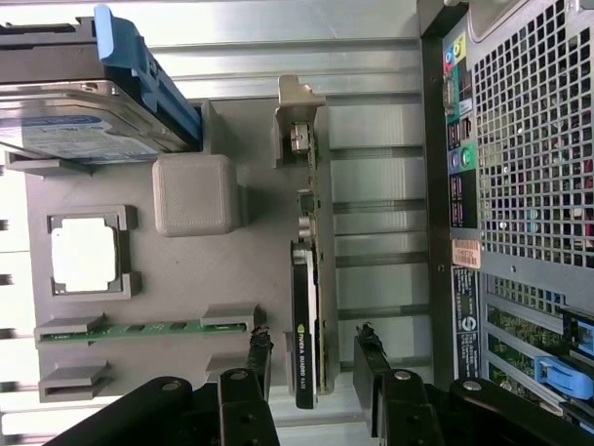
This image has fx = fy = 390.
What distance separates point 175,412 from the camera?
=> 0.090 metres
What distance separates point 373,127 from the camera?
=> 0.291 metres
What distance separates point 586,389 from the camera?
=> 0.151 metres
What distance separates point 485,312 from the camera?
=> 0.269 metres
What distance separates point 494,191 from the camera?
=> 0.221 metres
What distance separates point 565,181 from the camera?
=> 0.164 metres
